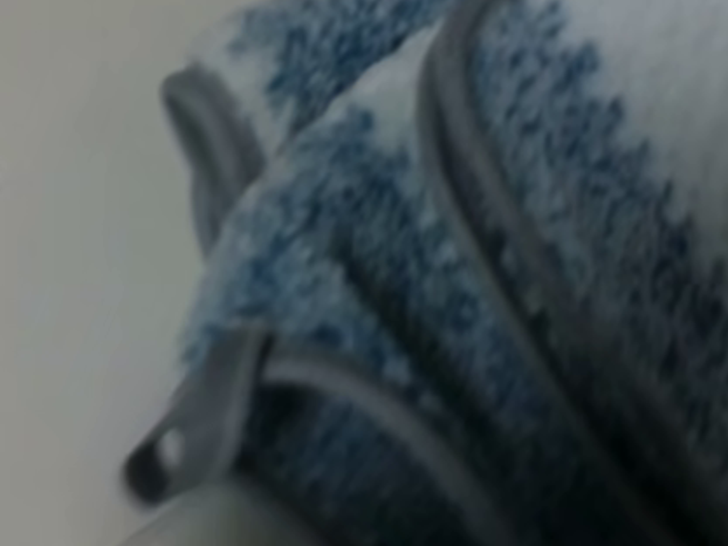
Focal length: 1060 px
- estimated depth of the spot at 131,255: 21.6cm
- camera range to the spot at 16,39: 21.7cm
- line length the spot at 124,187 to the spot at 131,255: 1.4cm
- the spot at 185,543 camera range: 21.6cm
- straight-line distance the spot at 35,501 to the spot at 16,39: 9.3cm
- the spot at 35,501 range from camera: 20.9cm
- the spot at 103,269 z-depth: 21.3cm
